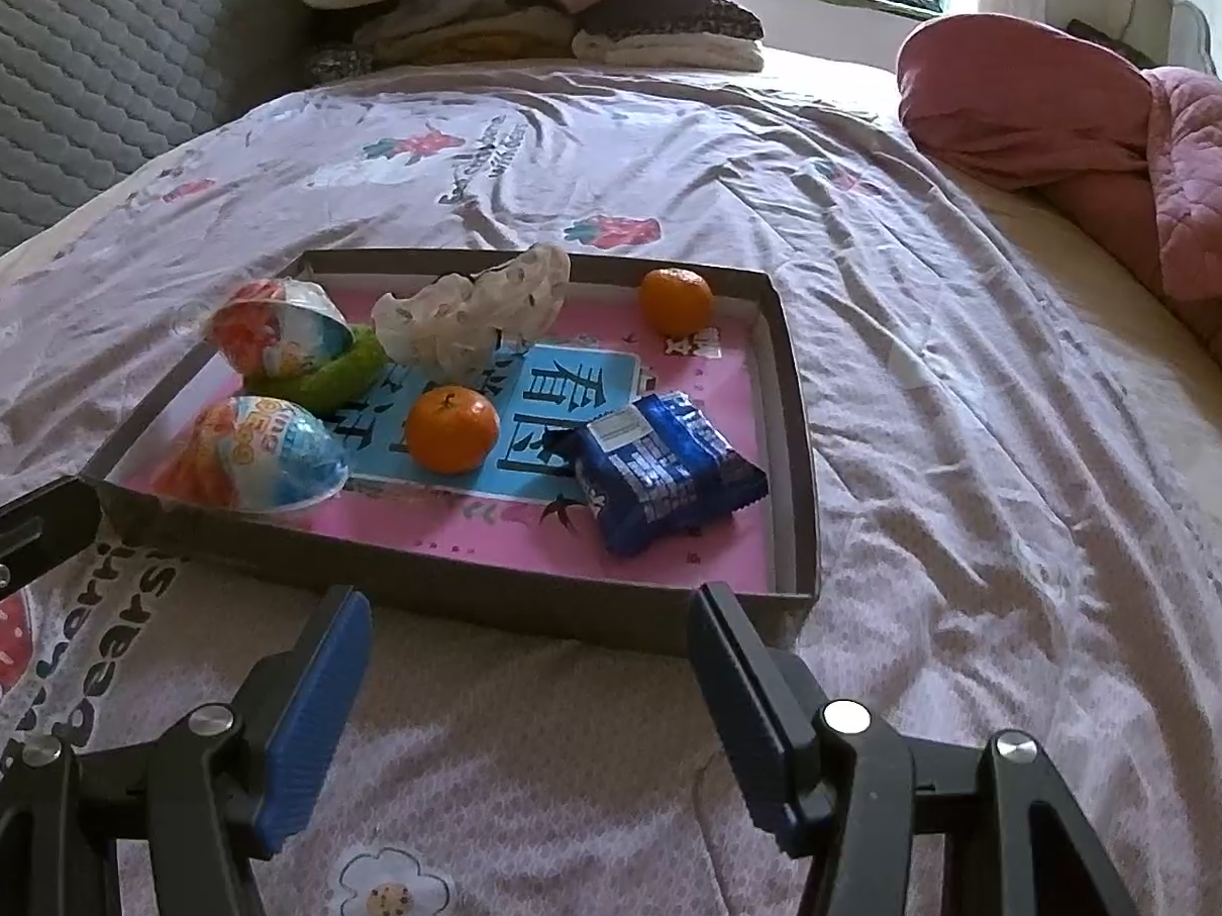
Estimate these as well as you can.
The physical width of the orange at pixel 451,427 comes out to 3.5 cm.
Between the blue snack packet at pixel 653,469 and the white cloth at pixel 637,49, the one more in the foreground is the blue snack packet.
